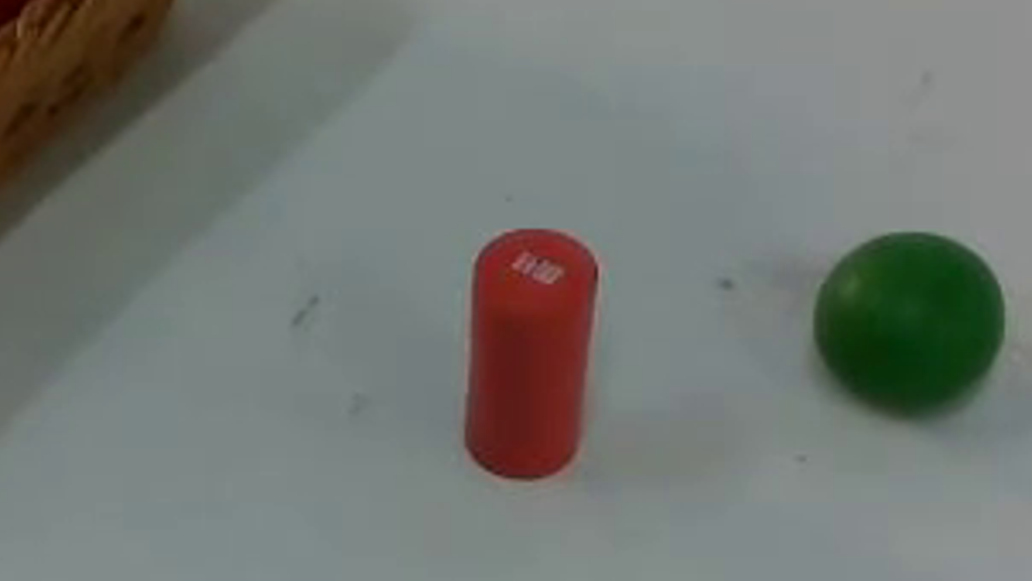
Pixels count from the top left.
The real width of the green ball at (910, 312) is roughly 4.3 cm.
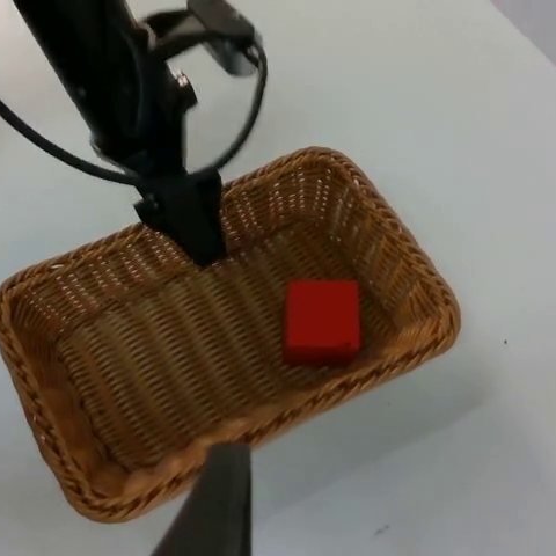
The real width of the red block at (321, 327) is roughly 5.1 cm.
